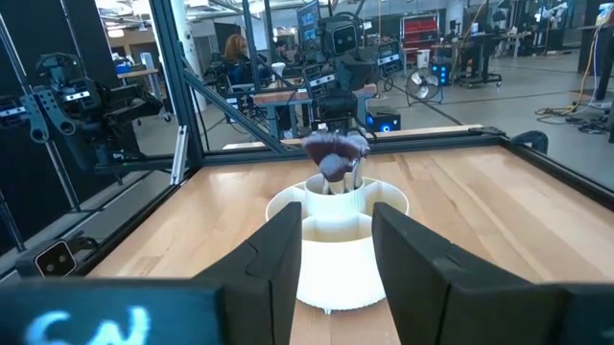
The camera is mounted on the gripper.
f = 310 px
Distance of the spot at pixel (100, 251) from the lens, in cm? About 46.0 centimetres
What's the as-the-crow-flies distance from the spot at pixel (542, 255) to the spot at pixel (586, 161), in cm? About 263.6 centimetres
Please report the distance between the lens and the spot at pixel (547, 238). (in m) About 0.387 metres
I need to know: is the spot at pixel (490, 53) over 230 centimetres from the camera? Yes
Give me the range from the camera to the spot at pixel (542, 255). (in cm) About 35.9 centimetres
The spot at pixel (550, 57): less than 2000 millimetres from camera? No
